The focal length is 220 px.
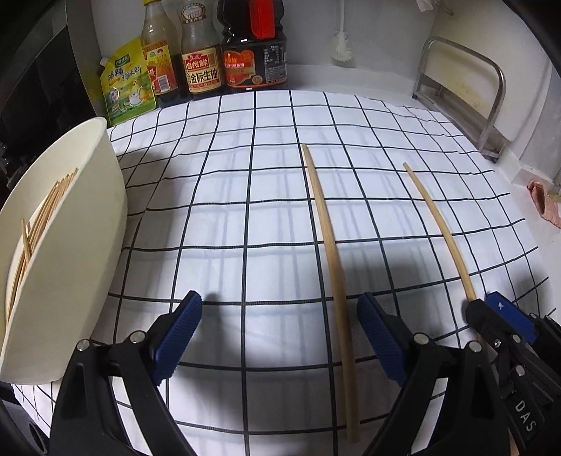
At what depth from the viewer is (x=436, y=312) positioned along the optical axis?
0.11 meters

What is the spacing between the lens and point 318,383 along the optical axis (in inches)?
3.64

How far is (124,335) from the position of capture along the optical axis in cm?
10.4

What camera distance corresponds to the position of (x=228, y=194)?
0.17 metres

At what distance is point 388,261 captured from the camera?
0.430ft

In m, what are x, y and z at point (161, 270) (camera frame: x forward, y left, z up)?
(0.131, 0.082, -0.024)

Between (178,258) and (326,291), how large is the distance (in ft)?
0.33

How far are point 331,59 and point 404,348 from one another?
1.437ft

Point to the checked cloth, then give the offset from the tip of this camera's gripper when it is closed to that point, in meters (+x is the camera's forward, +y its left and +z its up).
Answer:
(245,196), offset (0.034, 0.026, 0.065)

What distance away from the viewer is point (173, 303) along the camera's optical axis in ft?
0.39

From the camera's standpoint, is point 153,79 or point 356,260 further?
point 153,79

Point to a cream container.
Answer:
(70,228)

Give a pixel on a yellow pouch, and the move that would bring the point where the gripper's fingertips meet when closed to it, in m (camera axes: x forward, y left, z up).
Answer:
(126, 84), offset (0.129, 0.301, 0.331)

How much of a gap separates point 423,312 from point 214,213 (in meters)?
0.16

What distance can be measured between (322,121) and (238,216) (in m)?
0.16

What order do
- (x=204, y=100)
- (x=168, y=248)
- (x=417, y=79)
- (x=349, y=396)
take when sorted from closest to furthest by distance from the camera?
(x=349, y=396), (x=168, y=248), (x=204, y=100), (x=417, y=79)

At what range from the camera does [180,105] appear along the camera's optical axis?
23.7cm

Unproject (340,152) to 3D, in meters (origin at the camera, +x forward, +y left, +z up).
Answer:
(0.196, -0.060, 0.083)

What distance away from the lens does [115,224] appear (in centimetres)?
12.0

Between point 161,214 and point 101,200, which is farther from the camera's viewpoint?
point 161,214
